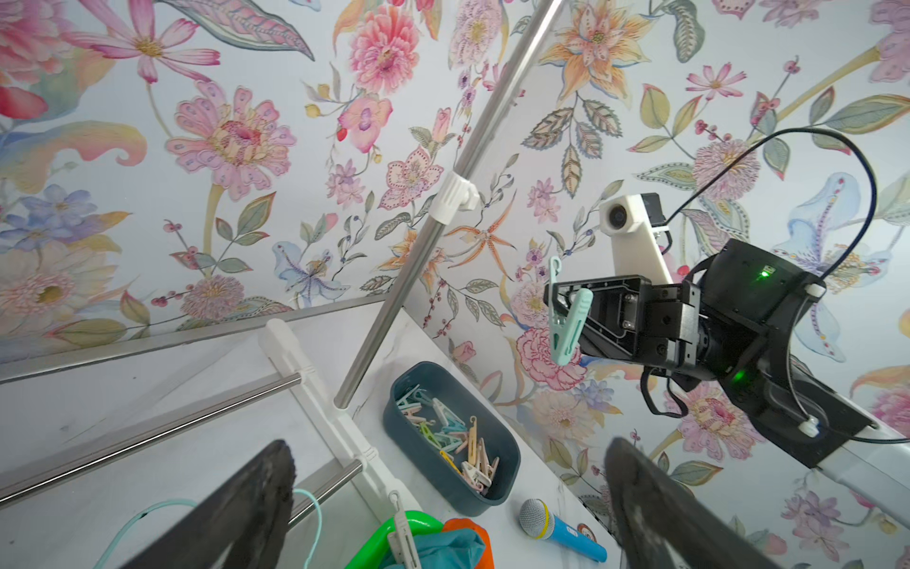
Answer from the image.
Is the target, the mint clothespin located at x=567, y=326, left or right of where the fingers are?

The answer is right.

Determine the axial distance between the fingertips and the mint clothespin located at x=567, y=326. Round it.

The mint clothespin located at x=567, y=326 is 13 cm ahead.

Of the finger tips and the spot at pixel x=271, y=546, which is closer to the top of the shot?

The finger tips are nearer the top of the shot than the spot at pixel x=271, y=546.

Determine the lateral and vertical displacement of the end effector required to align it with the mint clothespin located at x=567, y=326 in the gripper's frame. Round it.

Shift 8 cm to the right and 4 cm down.

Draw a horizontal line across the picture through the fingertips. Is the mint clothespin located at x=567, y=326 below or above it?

In the picture, the mint clothespin located at x=567, y=326 is above the fingertips.

